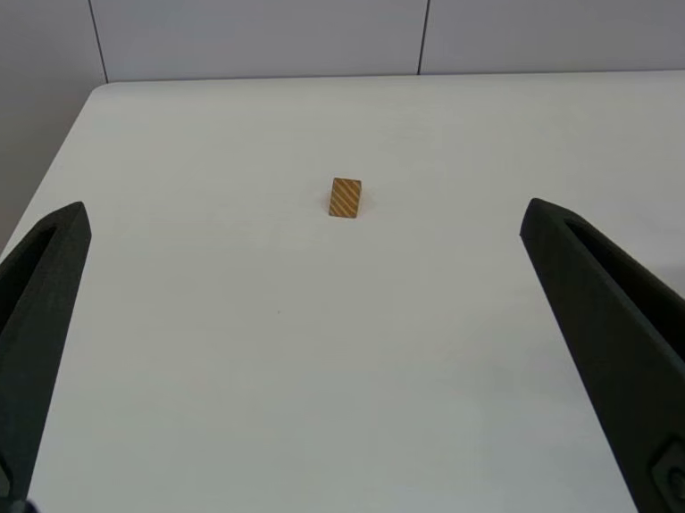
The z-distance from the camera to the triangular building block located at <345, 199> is 0.517 m.
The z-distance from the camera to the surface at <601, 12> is 0.729 m.
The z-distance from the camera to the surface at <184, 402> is 0.366 m.
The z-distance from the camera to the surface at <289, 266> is 0.469 m.
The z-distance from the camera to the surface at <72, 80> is 0.706 m.
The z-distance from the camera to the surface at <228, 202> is 0.525 m.
